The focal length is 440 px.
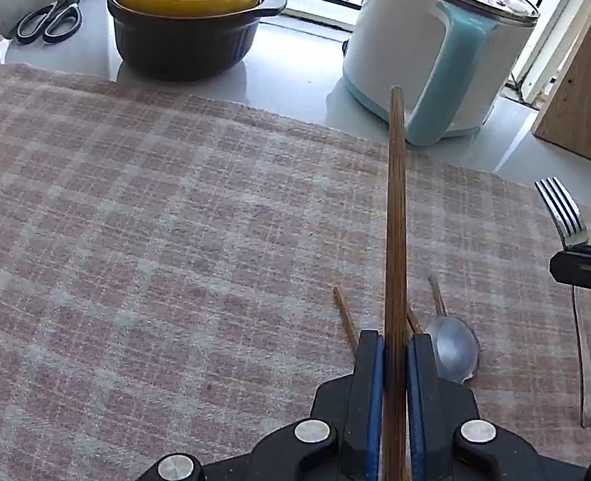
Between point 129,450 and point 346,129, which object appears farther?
point 346,129

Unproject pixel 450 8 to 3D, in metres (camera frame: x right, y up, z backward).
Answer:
(0.114, 0.184, -0.295)

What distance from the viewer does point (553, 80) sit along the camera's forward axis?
46.8 centimetres

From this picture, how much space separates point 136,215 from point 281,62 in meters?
0.257

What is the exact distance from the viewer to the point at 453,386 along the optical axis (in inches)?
3.50

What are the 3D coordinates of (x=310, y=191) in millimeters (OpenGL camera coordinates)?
(11, 37, -332)

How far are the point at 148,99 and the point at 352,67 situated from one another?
0.653ft

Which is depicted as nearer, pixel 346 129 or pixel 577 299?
pixel 577 299

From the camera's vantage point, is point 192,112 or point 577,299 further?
point 192,112

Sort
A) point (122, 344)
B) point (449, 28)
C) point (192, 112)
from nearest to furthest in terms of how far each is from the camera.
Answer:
1. point (122, 344)
2. point (449, 28)
3. point (192, 112)

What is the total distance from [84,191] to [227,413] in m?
0.188

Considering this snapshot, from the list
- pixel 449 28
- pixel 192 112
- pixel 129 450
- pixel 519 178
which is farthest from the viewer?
pixel 519 178

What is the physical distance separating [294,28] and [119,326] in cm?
42.8

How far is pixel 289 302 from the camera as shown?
271 millimetres

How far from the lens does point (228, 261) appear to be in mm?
282

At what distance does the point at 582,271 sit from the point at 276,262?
188mm

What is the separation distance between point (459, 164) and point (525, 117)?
7.58 inches

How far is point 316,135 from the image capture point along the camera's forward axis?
0.376 meters

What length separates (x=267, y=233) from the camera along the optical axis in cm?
30.0

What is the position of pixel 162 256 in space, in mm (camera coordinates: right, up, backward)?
(-87, -10, -275)

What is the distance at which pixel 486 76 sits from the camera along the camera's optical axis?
349 millimetres

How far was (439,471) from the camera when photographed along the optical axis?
67mm

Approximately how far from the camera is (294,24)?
1.700 ft
